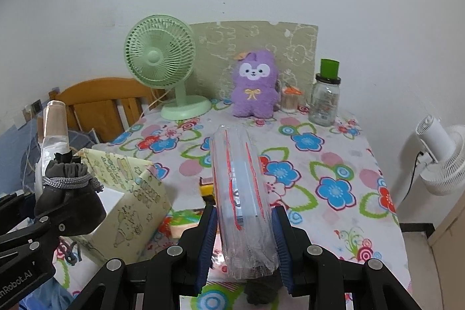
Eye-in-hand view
(1) Which piece, right or left, would the green table fan land in if the picture were sliced top to bottom at a point between the purple plush toy and the green table fan?
Solution: Left
(2) If the purple plush toy tows the green table fan behind it, which way is the pair heading in the image, left or right?
Solution: Right
